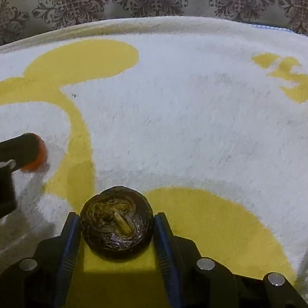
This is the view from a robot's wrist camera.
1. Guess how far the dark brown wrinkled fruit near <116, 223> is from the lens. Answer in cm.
10.9 cm
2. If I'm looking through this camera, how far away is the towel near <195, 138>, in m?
0.173 m
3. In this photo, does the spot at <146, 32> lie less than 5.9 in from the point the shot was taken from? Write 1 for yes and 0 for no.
0
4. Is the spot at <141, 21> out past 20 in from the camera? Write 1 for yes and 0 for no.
0
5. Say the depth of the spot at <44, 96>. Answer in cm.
21.9 cm
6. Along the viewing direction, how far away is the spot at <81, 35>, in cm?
32.5 cm
